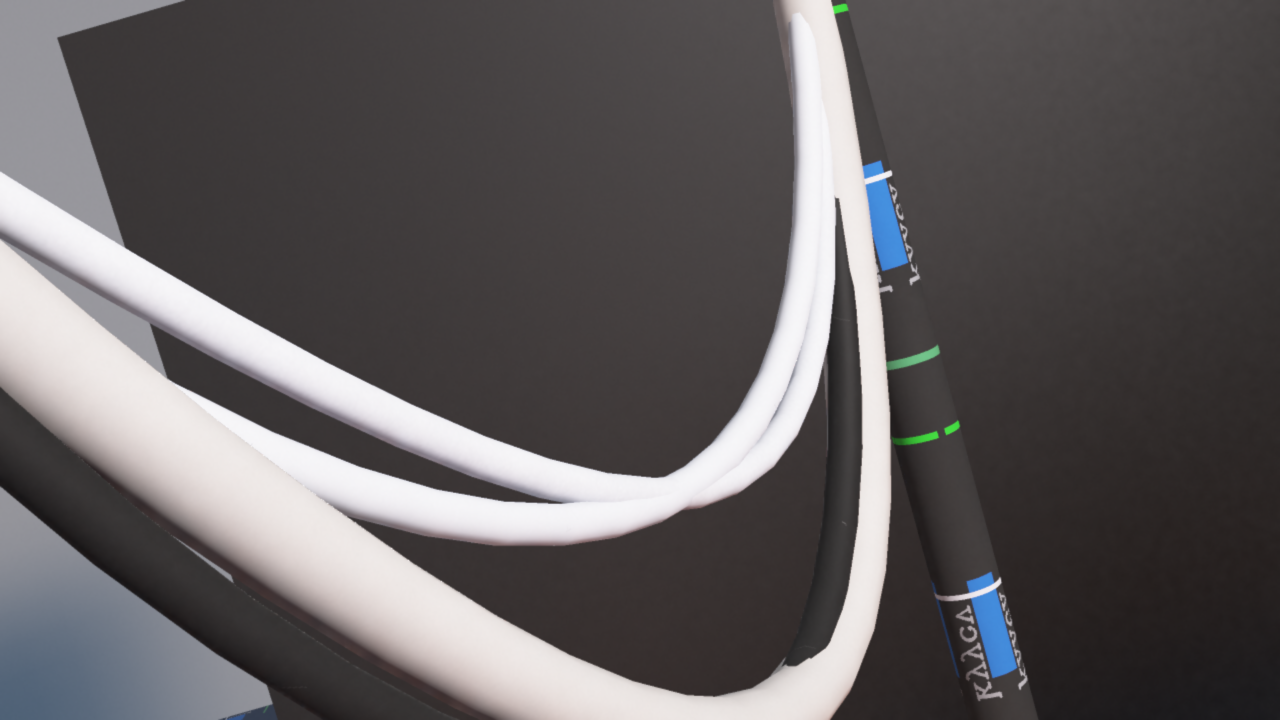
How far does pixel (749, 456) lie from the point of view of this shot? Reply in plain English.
Looks like 323 millimetres.
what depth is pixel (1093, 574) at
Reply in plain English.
About 863 millimetres.
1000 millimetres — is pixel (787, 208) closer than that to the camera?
yes
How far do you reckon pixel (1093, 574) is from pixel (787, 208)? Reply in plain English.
They're about 231 millimetres apart.
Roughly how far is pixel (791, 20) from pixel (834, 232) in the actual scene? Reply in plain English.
I get 50 millimetres.
